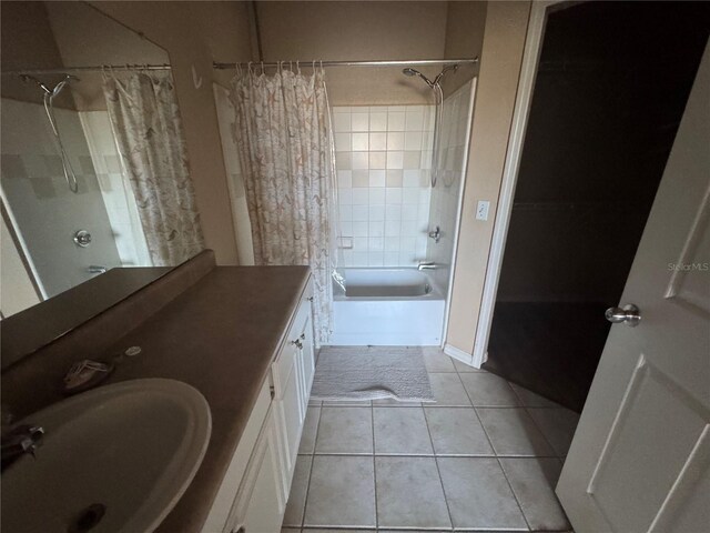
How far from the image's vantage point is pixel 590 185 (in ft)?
7.89

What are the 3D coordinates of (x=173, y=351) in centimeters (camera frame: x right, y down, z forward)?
(-54, 25, 88)

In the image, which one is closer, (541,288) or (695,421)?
(695,421)

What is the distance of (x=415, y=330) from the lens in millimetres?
2250

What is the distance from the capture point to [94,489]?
574 mm

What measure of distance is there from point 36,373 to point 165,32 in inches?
54.7

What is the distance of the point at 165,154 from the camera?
1.25m

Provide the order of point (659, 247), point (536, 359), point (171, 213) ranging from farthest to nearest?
point (536, 359), point (171, 213), point (659, 247)

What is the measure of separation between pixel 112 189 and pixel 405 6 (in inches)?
92.4

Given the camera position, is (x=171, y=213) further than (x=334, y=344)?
No

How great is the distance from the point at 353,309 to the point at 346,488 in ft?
3.59

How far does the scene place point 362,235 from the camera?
275 centimetres

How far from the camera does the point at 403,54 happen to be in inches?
89.6

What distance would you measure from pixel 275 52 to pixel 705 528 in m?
3.12

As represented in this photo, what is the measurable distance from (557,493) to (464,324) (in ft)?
3.27

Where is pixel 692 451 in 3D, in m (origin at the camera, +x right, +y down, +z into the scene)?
(0.80, 0.44, 0.70)

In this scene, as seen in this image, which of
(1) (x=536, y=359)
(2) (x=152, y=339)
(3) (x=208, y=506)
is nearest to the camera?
(3) (x=208, y=506)

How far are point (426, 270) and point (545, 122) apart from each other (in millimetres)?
1492

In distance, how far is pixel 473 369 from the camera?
81.7 inches

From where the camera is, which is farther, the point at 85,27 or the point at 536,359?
the point at 536,359

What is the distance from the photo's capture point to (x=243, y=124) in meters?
1.75

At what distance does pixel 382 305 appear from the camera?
217 centimetres

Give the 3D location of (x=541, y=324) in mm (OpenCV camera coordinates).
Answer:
(1605, 500, 2527)
